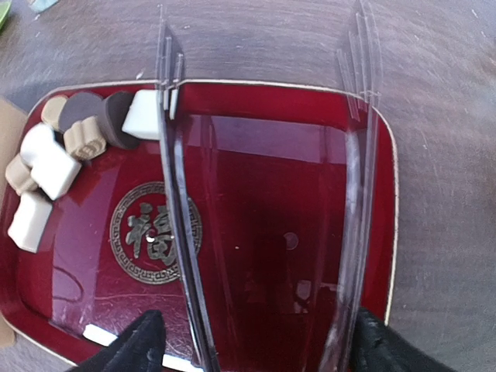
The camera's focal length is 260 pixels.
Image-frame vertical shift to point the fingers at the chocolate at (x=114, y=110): up
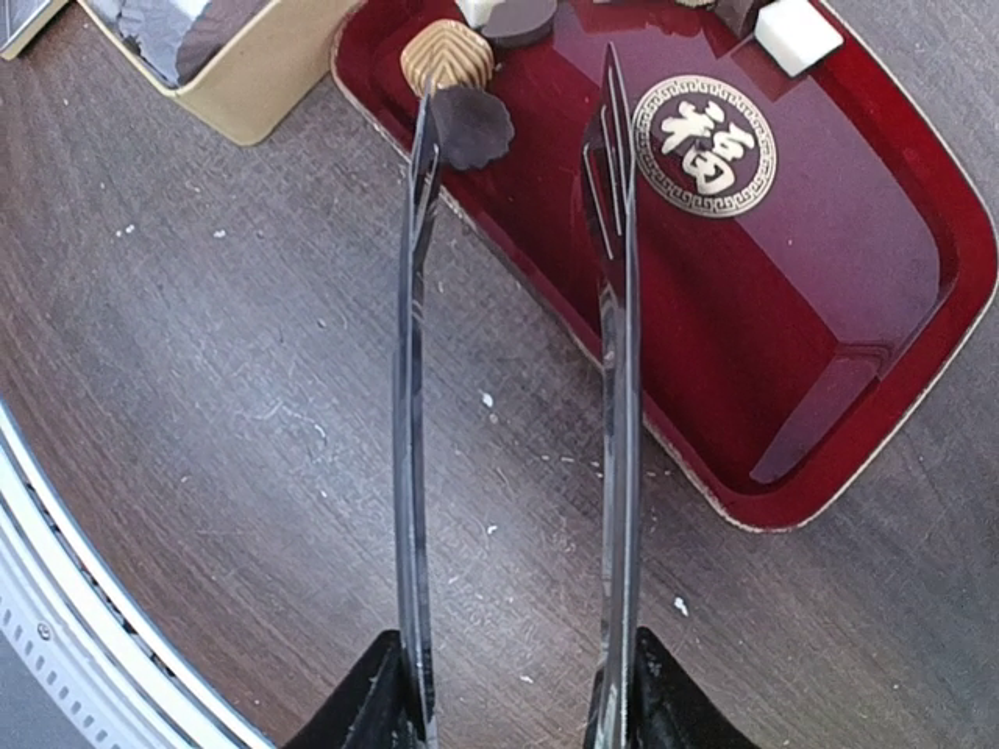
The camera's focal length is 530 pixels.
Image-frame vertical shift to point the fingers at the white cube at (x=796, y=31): up
